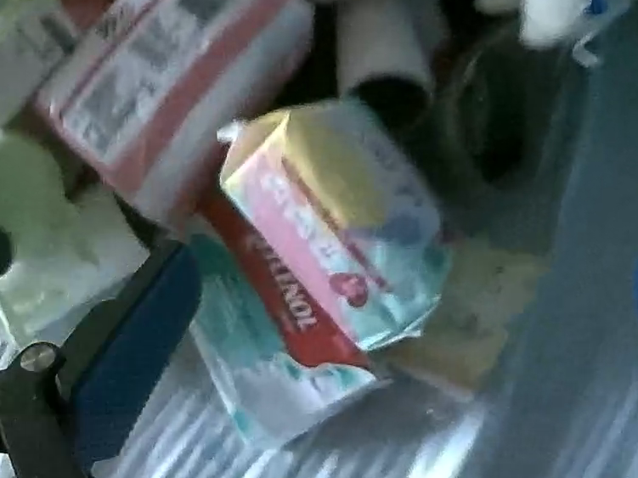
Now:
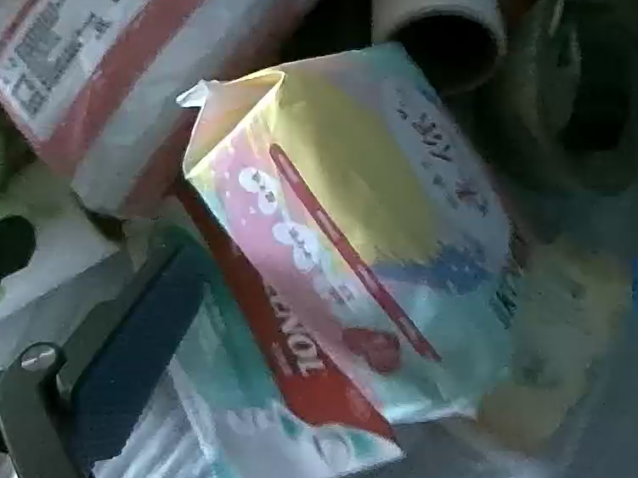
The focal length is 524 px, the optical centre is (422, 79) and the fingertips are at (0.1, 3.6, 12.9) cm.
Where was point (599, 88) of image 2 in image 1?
[506, 118]
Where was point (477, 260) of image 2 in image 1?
[415, 230]
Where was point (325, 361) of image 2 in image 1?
[317, 314]
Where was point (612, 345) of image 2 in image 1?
[528, 307]
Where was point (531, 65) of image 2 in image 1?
[454, 108]
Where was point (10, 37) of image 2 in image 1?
[77, 96]
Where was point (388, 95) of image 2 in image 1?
[355, 133]
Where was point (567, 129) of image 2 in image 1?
[483, 152]
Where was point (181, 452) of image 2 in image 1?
[206, 416]
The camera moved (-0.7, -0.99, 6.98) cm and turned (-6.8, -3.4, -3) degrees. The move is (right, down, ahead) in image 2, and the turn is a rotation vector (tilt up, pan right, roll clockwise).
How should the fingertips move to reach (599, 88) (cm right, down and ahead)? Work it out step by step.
Match in image 1: (506, 118)
Lens distortion: too large to triangulate
Depth by eye ≈ 17.7 cm
Right of the camera ≈ 6.2 cm
Down from the camera ≈ 0.3 cm
Offset = (right, down, depth) − fingertips = (6.2, 0.3, 17.7) − (0.1, 3.6, 12.9) = (6.1, -3.3, 4.8) cm
If I closed now, would that point be between the fingertips? no
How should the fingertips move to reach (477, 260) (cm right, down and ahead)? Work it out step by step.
Match in image 1: (415, 230)
Lens distortion: small
Without the rotation = (415, 230) rotated by (6.8, 3.4, 3) degrees = (440, 165)
Disparity in y = 165 − 260 = -95 px
Pixels from centre = 165 − 79 = 86 px
Depth = (focal length × move down − pixels from centre × move ahead) ÷ disparity = (524 × (-0.99) − 86 × 6.98) ÷ (-95) = (-518.76 − 600.28) ÷ (-95) = -1119.04 ÷ (-95) = 11.8 cm
Right of the camera ≈ 1.3 cm
Down from the camera ≈ 4.3 cm
Offset = (right, down, depth) − fingertips = (1.3, 4.3, 11.8) − (0.1, 3.6, 12.9) = (1.2, 0.7, -1.1) cm
If I closed now, would that point be between the fingertips? yes
